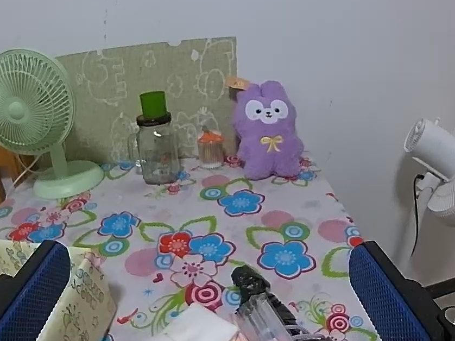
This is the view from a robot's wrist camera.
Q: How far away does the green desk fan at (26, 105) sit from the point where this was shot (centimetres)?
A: 54.4
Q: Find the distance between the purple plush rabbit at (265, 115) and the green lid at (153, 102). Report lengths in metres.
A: 0.229
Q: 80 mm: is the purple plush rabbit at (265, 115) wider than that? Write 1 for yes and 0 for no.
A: 1
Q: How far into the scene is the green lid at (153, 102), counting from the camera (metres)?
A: 0.649
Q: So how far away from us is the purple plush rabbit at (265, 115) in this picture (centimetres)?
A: 68.4
